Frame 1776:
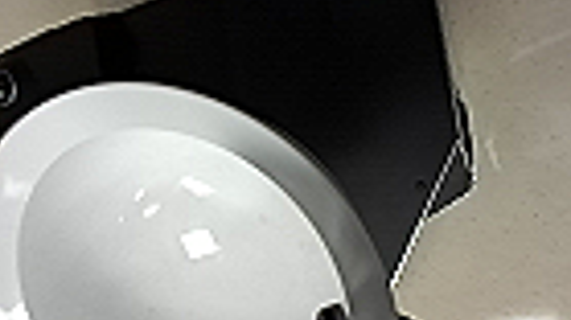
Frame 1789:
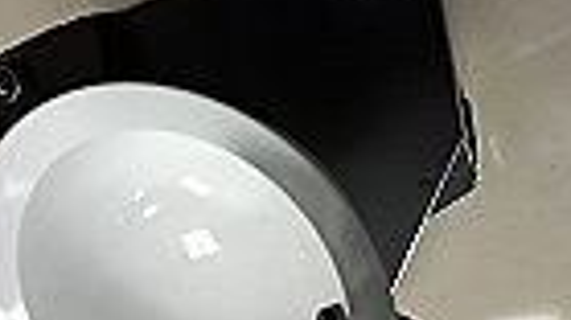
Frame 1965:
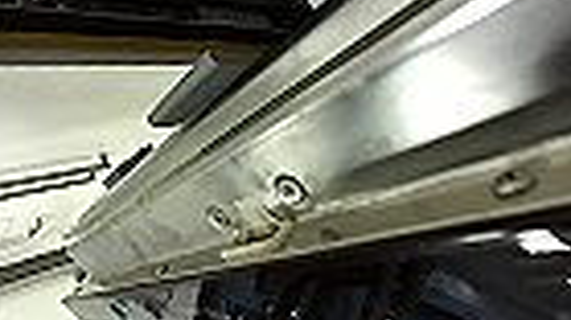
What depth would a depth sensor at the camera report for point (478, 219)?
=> The depth is 15.0 cm.
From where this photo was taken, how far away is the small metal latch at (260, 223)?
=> Roughly 22.1 cm.
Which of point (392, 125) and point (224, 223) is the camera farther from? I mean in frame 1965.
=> Point (224, 223) is the more distant one.
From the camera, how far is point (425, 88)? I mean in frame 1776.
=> Estimated at 36.6 cm.
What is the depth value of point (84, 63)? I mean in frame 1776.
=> It's roughly 50.3 cm from the lens.
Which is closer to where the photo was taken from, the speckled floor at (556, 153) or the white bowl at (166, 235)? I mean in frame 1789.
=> The white bowl.
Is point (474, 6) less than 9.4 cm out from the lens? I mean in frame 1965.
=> nope
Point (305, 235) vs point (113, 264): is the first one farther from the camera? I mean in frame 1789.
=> nope
